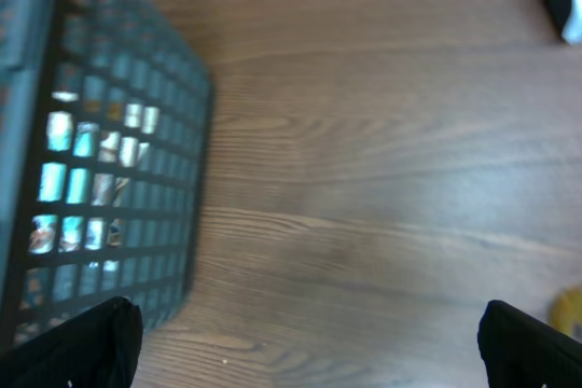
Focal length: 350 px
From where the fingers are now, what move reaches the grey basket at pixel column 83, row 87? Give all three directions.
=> 155 millimetres left, then 32 millimetres up, then 184 millimetres forward
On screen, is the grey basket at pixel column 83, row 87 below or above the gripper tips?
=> above
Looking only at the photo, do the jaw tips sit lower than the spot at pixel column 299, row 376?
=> no
